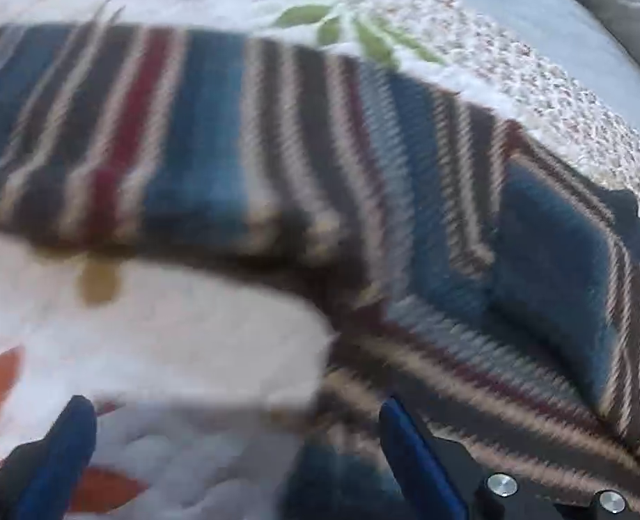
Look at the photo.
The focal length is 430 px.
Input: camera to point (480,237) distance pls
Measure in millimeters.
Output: 217 millimeters
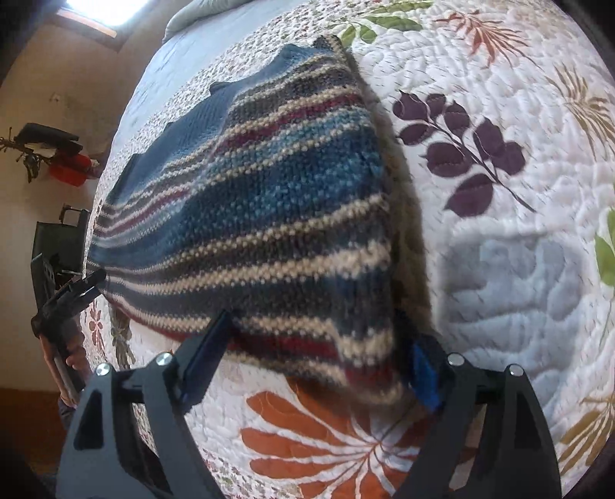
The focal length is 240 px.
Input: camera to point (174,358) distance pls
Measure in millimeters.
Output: 71 millimeters
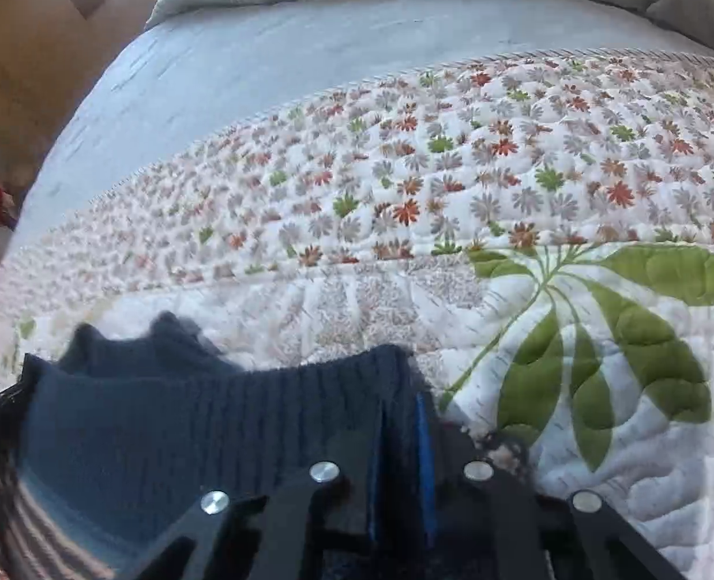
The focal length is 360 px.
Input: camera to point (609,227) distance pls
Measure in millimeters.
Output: 120 millimeters
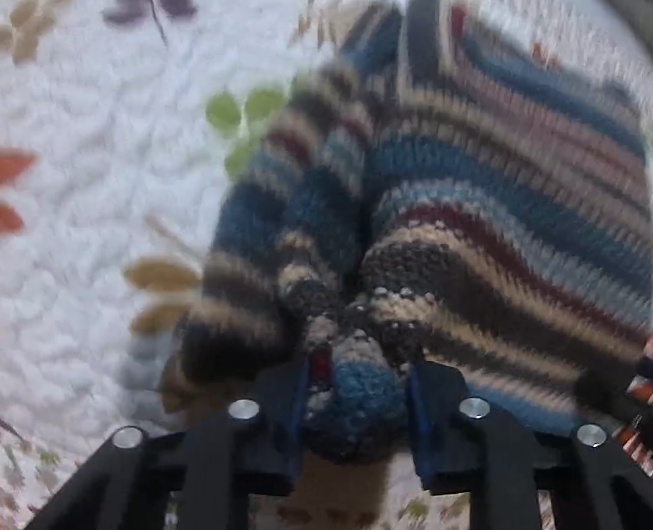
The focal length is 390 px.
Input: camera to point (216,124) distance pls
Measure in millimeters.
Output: 196 millimeters
